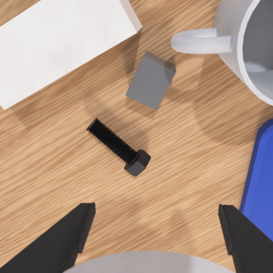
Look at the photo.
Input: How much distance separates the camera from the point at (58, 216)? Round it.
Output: about 14in
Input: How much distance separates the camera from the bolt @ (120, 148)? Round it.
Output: about 12in
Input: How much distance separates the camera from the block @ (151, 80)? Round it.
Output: about 10in
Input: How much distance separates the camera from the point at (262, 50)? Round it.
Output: about 10in
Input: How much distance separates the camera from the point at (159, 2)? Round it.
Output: about 10in
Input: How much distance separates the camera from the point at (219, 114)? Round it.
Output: about 11in
